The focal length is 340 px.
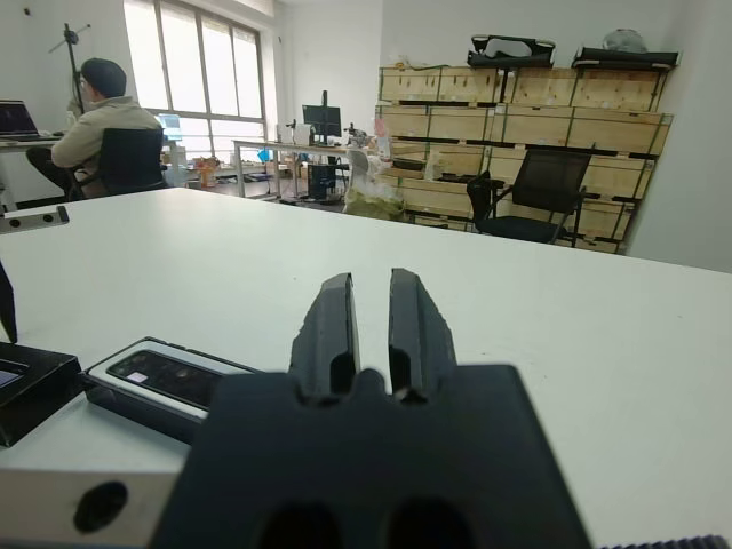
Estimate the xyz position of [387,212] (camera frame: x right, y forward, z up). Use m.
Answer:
(0.073, 2.658, 0.638)

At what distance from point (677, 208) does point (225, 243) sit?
2530 mm

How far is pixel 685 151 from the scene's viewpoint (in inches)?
75.47

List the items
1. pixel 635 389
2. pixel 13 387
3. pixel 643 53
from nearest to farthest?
pixel 13 387 < pixel 635 389 < pixel 643 53

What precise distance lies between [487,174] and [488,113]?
1.502 ft

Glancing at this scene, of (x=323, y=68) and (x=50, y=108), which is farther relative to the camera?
(x=323, y=68)

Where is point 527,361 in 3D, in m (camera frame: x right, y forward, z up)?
(0.122, 0.276, -0.056)

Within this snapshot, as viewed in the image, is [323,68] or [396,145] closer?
[396,145]

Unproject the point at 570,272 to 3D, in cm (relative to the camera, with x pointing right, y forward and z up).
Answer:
(27.5, 48.5, 3.0)

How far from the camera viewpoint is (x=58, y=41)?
2.63 metres

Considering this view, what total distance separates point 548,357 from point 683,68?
2837mm

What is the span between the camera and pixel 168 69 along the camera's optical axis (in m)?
3.60

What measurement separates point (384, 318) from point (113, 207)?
712mm

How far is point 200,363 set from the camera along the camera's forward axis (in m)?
0.22

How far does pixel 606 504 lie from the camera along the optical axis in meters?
0.17

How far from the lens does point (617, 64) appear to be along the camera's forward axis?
224.4cm

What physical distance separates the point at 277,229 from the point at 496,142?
2.45 metres

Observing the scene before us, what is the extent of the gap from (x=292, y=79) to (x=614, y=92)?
360.7cm

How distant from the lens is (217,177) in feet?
13.65

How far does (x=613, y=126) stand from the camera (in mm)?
2169

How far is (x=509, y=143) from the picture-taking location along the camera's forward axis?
98.55 inches

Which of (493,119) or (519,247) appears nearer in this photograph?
(519,247)

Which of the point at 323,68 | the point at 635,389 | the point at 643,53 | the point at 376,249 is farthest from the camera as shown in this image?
the point at 323,68
